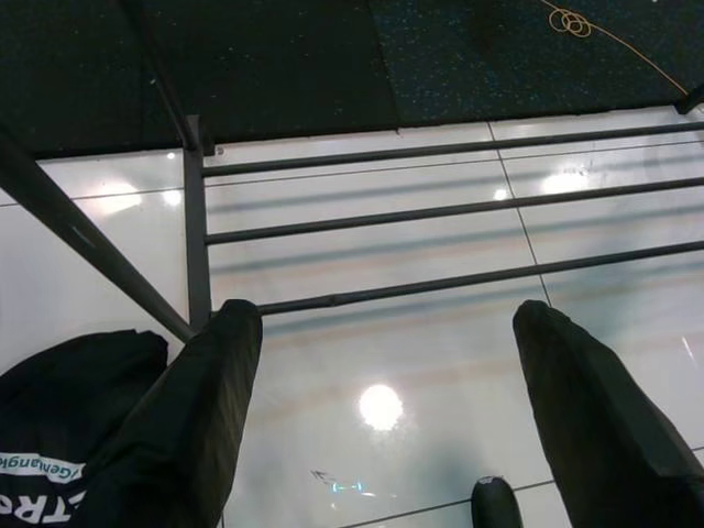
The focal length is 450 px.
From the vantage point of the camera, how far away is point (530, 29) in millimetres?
908

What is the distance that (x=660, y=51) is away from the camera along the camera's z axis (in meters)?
0.912

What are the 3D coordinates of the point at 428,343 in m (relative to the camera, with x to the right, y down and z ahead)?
(0.121, 0.124, 0.695)

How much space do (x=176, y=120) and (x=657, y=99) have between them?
0.907 m

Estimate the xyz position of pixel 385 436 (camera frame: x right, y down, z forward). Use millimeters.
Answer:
(50, 249, 642)

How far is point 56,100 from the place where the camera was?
766mm

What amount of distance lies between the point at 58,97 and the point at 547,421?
36.72 inches

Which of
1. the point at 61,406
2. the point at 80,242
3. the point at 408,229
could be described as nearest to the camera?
the point at 80,242

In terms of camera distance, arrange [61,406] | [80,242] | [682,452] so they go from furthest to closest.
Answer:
[61,406] → [80,242] → [682,452]

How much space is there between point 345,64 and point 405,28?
15.3cm

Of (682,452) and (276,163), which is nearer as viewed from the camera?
(682,452)

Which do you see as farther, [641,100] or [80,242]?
[641,100]

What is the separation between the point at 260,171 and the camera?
0.646 m

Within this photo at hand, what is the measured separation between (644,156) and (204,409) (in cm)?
101.9

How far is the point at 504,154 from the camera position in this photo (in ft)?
2.750

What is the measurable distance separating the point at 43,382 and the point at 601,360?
26.93 inches

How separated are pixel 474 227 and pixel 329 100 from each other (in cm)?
35.7

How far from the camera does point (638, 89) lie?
0.881 meters

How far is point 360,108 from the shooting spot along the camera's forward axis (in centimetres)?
83.1

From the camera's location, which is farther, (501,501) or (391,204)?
(391,204)

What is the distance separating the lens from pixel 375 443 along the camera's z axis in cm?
63.7

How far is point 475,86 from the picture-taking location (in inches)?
34.04

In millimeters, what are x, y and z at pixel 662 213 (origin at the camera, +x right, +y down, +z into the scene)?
(580, -94, 812)
